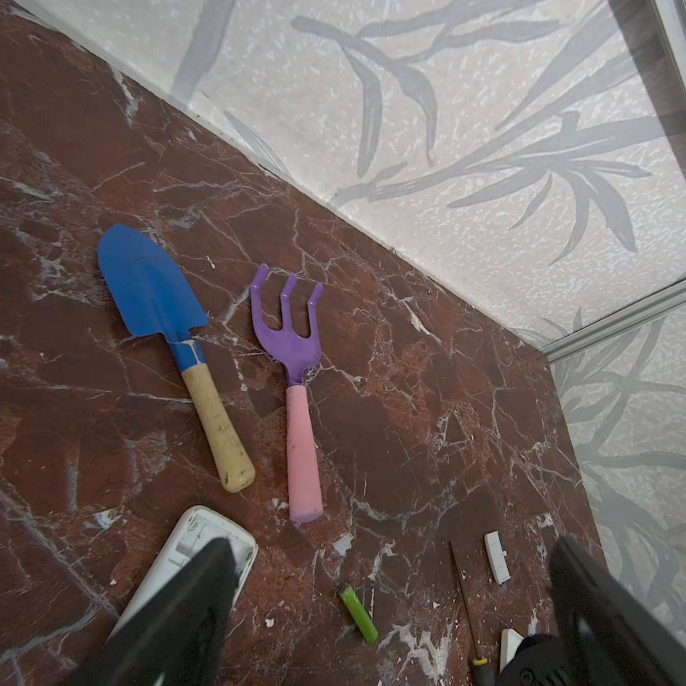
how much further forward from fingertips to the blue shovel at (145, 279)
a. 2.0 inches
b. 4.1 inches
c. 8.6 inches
c. 8.6 inches
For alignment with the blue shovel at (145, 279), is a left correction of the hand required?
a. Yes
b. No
a. Yes
